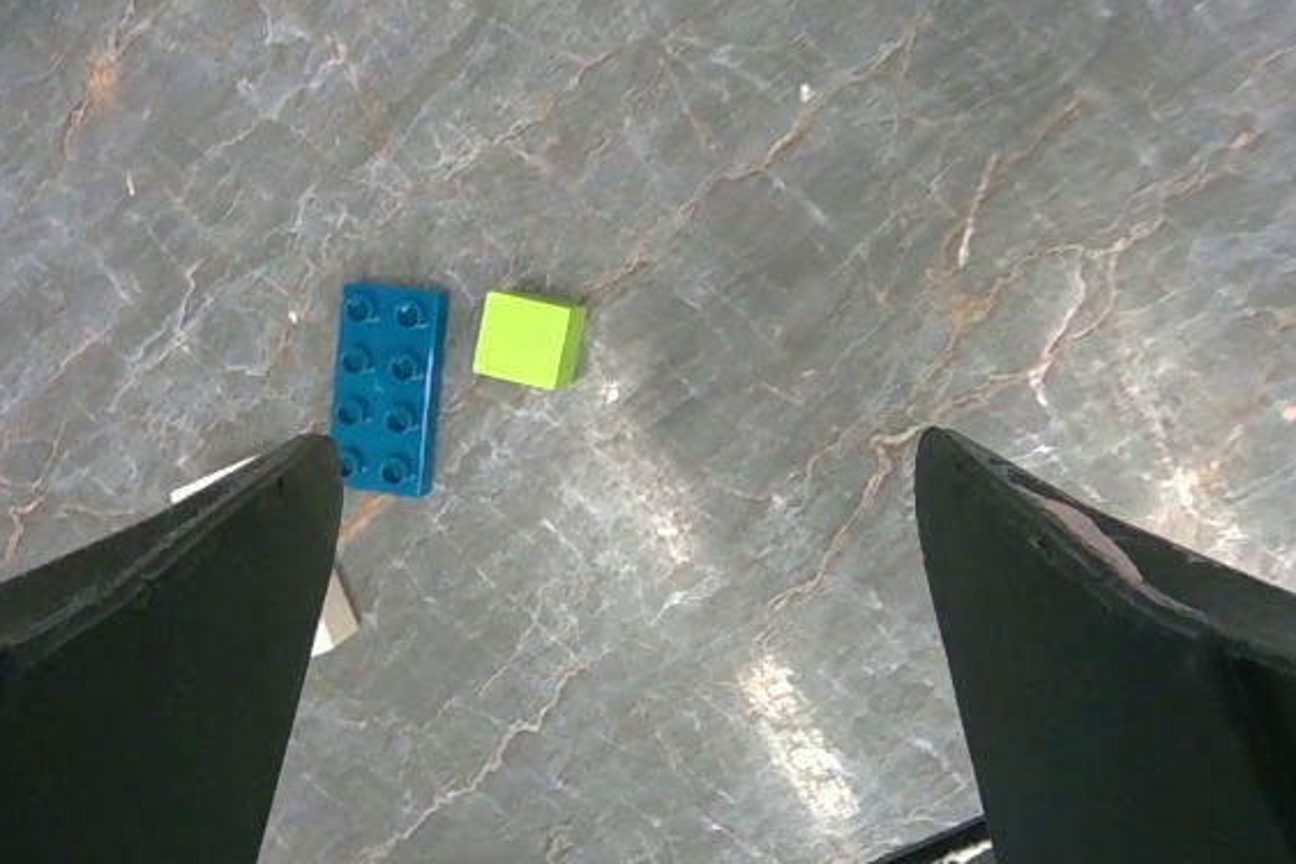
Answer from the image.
gripper opening for the lime-green studded toy brick at 529,335:
2.8 centimeters.
camera depth of the lime-green studded toy brick at 529,335:
28.2 centimeters.
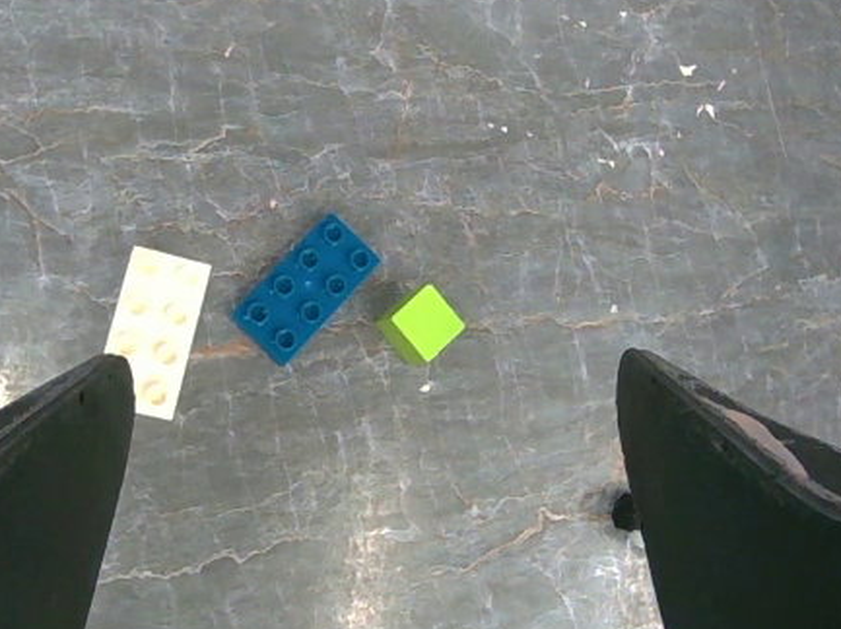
camera depth of the blue block at 331,261:
36.5 centimeters.
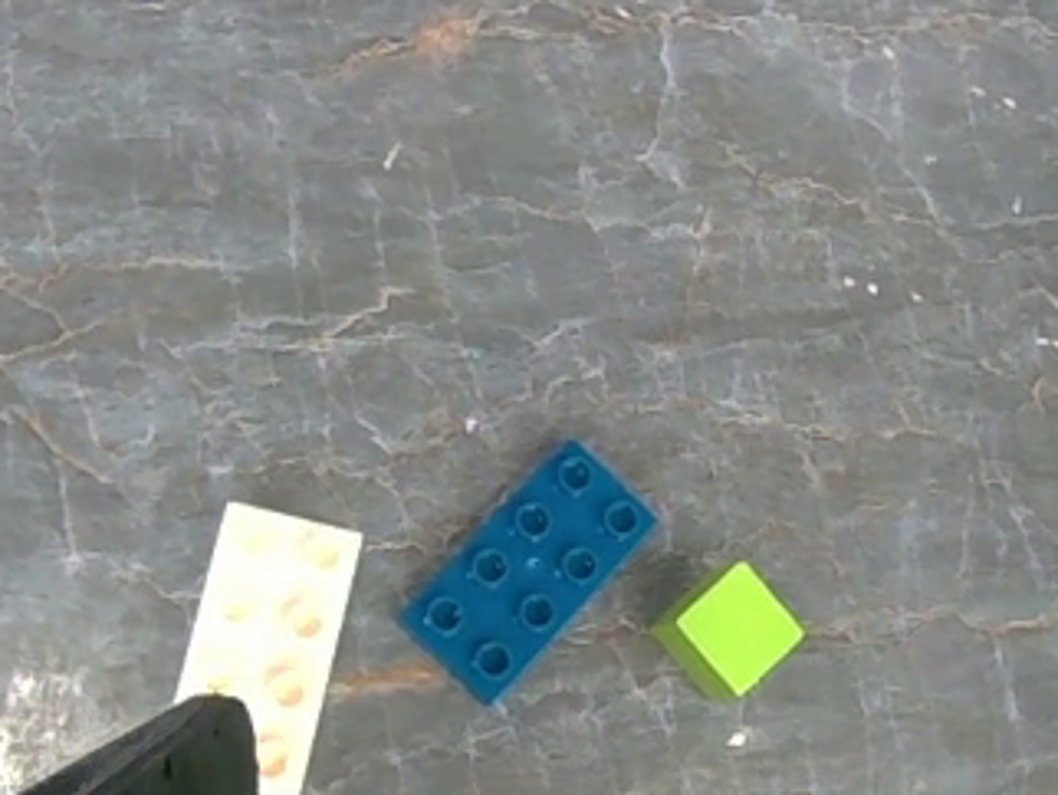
camera depth of the blue block at 524,576:
35.2 centimeters.
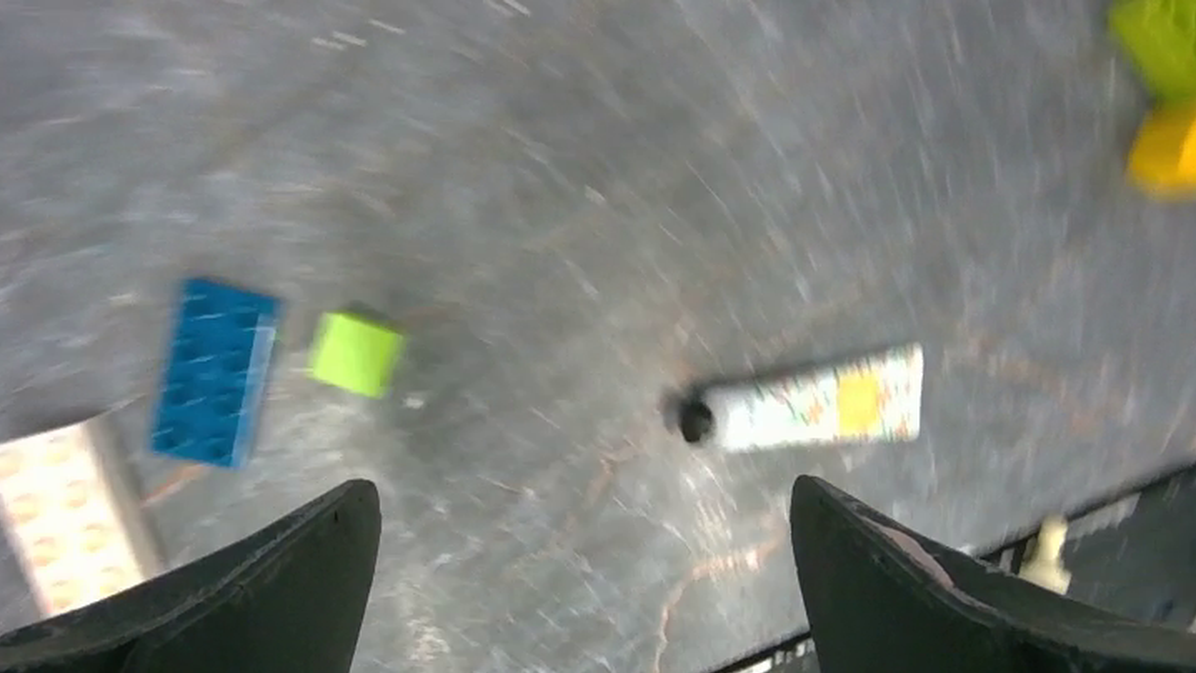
camera depth of the blue block at 229,317:
25.0 centimeters.
